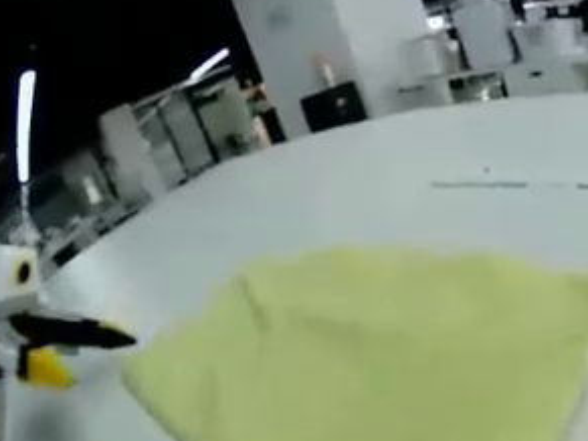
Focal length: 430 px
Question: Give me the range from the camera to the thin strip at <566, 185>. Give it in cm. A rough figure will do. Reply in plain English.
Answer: As far as I can tell, the thin strip at <566, 185> is 35 centimetres from the camera.

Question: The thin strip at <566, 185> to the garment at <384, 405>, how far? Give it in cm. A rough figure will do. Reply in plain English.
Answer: The distance of the thin strip at <566, 185> from the garment at <384, 405> is about 30 centimetres.

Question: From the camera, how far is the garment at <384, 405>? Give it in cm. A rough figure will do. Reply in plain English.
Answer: The image puts the garment at <384, 405> at a depth of 19 centimetres.

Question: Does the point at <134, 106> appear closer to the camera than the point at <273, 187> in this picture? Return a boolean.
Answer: False

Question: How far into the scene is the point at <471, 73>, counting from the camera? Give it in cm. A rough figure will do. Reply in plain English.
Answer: The point at <471, 73> is at a depth of 227 centimetres.

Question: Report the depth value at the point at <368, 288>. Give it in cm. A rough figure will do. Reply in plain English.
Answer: The point at <368, 288> sits 29 centimetres from the camera.

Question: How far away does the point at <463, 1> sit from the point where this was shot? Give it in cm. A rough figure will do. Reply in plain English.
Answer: The camera is separated from the point at <463, 1> by 210 centimetres.

